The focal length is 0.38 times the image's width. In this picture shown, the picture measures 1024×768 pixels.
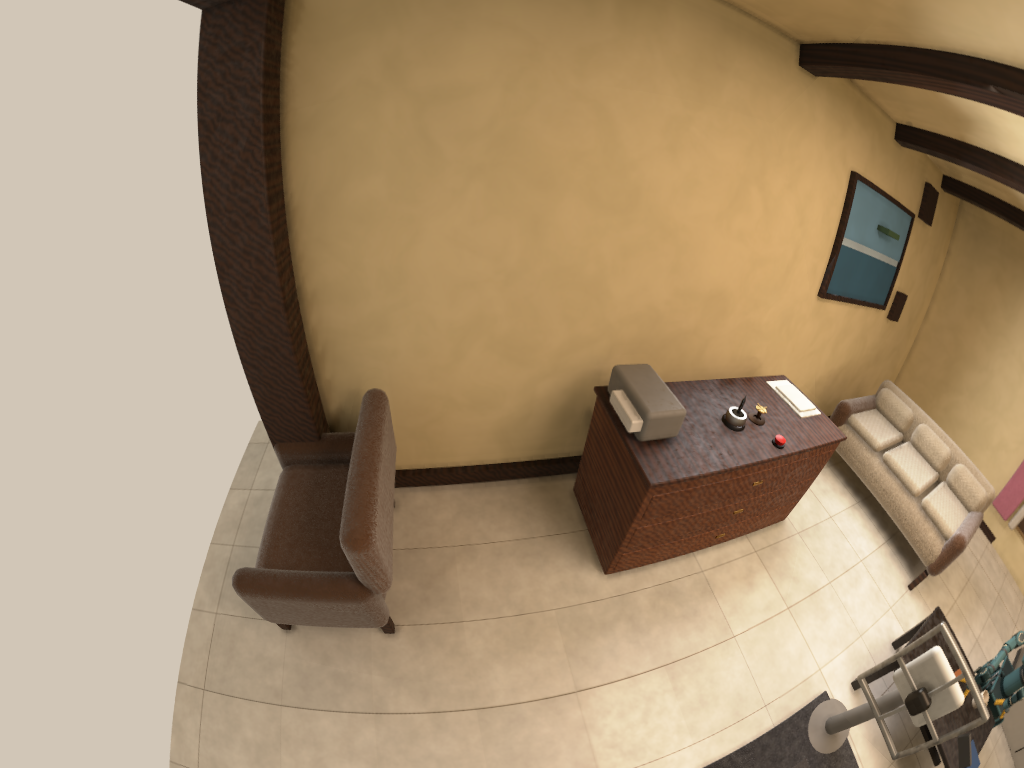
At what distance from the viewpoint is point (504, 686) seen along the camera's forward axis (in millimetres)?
1490

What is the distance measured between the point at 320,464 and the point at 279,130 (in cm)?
176.0

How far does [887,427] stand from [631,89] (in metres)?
3.617

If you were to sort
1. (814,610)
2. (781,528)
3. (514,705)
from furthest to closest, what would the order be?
(781,528), (814,610), (514,705)

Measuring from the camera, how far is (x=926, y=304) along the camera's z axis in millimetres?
2693

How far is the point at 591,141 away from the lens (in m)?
1.528

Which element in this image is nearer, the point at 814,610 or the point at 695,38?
the point at 695,38

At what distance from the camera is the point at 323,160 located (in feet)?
4.474

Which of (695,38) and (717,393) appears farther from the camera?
(717,393)

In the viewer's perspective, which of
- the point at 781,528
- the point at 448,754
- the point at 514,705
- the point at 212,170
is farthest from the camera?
the point at 781,528

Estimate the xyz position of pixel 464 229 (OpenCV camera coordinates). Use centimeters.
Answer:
(-22.1, -72.0, 169.0)

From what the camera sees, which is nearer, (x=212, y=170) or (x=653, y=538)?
(x=212, y=170)

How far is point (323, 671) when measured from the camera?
4.645 ft

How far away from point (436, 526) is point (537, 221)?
6.111ft

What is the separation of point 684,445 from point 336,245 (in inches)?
75.97

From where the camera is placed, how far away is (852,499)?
2.456 meters

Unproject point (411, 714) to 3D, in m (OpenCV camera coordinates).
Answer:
(-0.478, 1.573, 1.316)

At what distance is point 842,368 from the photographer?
2884mm

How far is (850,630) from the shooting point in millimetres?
1493

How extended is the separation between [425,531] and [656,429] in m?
1.506

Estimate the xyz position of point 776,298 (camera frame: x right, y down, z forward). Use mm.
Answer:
(1871, -605, 2239)

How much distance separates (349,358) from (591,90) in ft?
5.981

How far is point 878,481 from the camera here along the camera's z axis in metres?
2.115
